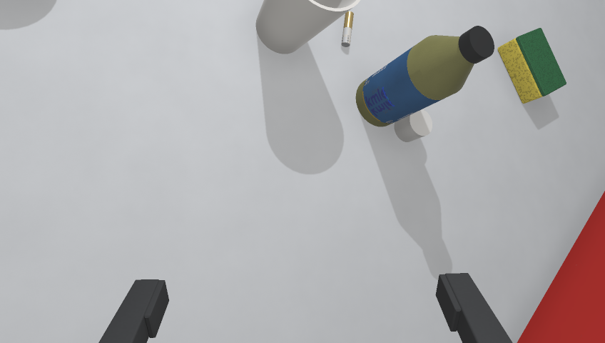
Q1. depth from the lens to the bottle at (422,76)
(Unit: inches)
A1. The depth is 16 in.

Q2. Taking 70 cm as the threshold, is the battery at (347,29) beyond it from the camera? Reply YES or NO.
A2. NO

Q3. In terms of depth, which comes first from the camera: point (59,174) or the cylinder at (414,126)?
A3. Pretty sure it's point (59,174).

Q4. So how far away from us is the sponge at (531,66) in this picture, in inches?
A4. I'd say 23 in.

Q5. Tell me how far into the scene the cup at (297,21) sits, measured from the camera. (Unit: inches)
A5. 15 in, roughly.

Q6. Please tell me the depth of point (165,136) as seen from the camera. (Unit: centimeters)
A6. Roughly 40 cm.

